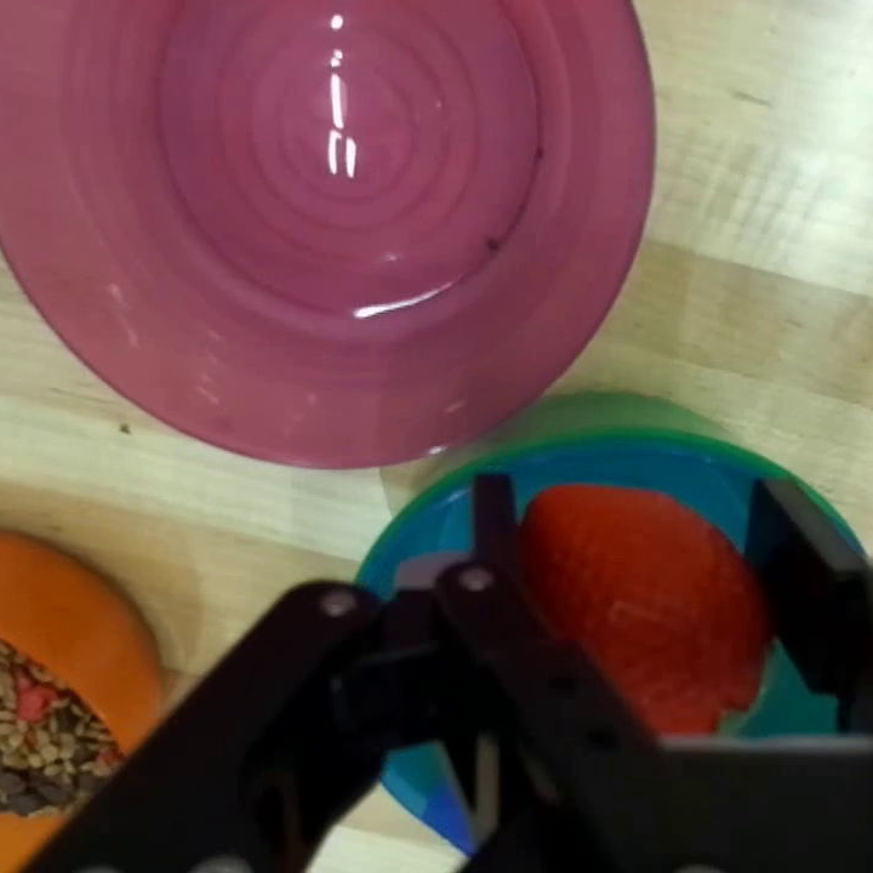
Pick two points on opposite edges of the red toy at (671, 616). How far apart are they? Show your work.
Actual size ~ 4.8 cm
Opposite edges: (546, 490), (753, 700)
Size in the image = sqrt((753 - 546)**2 + (700 - 490)**2) = 295 px
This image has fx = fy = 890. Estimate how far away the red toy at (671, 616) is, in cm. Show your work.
Depth = focal length * actual size / size in the image = 890 * 4.8 / 295 = 14.5 cm
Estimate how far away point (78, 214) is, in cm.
17.4
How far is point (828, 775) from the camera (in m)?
0.091
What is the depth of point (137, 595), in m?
0.257
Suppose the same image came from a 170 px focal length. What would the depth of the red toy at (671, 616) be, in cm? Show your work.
Depth = focal length * actual size / size in the image = 170 * 4.8 / 295 = 2.8 cm
